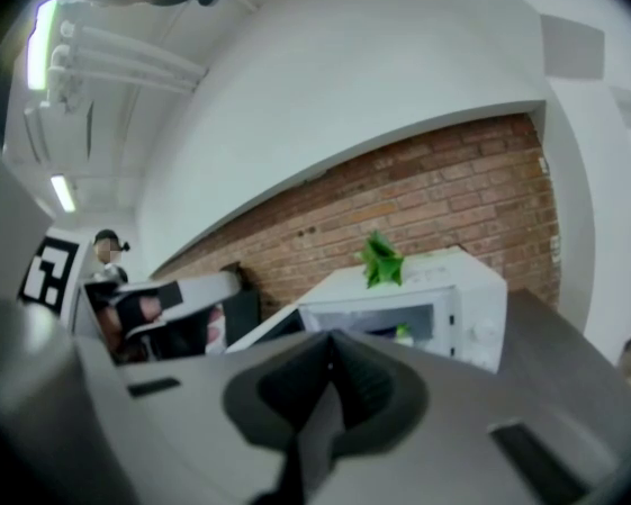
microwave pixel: (x=461, y=291)
